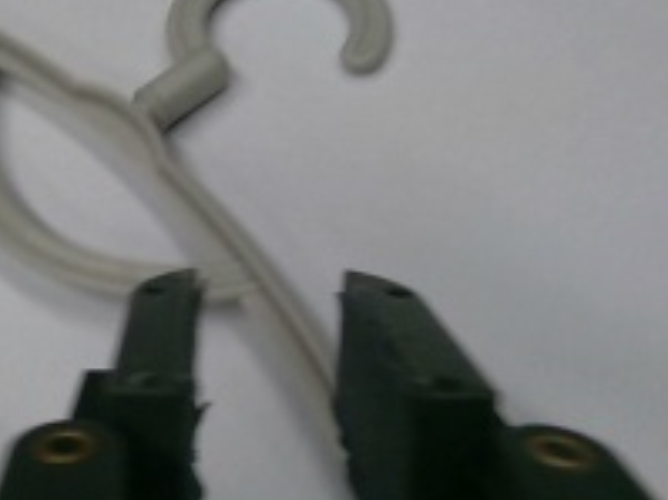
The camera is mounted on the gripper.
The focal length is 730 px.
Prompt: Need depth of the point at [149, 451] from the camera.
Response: 8 cm

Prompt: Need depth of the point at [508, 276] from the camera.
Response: 18 cm

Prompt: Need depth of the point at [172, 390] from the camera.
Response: 8 cm

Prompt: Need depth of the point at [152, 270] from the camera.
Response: 18 cm

